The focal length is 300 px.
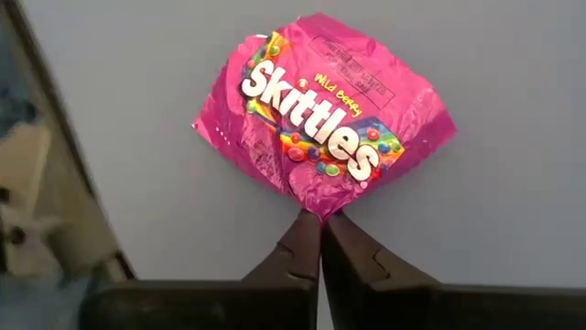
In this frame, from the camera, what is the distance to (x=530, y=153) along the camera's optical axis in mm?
116

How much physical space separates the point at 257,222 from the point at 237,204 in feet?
0.038

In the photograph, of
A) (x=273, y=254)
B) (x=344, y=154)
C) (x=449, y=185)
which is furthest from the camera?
(x=449, y=185)

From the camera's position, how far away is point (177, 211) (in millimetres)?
134

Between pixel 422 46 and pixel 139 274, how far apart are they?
15.8cm

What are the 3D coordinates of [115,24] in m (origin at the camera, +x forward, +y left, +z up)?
(0.134, 0.081, 0.064)

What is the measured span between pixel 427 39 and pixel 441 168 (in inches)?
2.04

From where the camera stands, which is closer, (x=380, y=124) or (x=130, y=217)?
(x=380, y=124)

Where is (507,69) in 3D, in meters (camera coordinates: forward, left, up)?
(0.116, -0.083, 0.038)

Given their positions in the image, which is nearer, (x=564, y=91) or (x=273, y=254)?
(x=273, y=254)

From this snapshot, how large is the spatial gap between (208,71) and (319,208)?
0.078 meters

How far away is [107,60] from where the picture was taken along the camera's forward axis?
135mm

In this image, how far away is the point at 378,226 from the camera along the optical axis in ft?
0.406

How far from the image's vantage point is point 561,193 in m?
0.115

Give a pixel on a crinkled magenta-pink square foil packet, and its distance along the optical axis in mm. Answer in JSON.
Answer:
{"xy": [322, 129], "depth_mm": 99}

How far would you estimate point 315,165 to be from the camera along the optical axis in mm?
102

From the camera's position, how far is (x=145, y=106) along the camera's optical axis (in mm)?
133

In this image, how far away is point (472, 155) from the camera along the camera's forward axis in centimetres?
11.8
